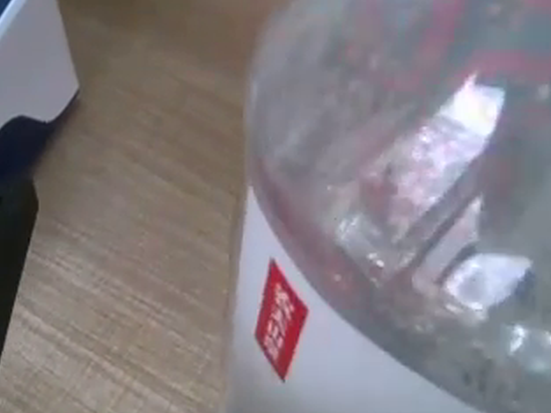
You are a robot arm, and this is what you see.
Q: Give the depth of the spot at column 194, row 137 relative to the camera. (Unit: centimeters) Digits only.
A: 24
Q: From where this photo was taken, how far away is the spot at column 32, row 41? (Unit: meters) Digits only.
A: 0.20
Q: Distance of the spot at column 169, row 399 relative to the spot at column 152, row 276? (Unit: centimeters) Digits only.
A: 4
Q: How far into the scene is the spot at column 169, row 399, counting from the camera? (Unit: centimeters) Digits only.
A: 18
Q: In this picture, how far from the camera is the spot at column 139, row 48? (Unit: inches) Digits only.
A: 10
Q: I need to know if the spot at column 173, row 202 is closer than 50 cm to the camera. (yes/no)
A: Yes.
